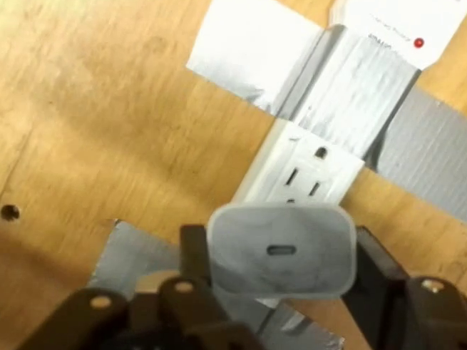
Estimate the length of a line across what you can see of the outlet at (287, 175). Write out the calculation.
Real size ~ 4.6 cm
Edge pixels: (255, 158), (339, 202)
Size in the image = sqrt((339 - 255)**2 + (202 - 158)**2) = 95 px
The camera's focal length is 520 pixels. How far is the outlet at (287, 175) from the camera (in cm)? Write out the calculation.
Distance from the camera = focal length * real size / size in the image = 520 * 4.6 / 95 = 25.2 cm
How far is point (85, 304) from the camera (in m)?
0.116
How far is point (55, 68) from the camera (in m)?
0.256
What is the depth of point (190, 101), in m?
0.264
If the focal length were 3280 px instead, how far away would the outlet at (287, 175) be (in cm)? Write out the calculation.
Distance from the camera = focal length * real size / size in the image = 3280 * 4.6 / 95 = 158.8 cm
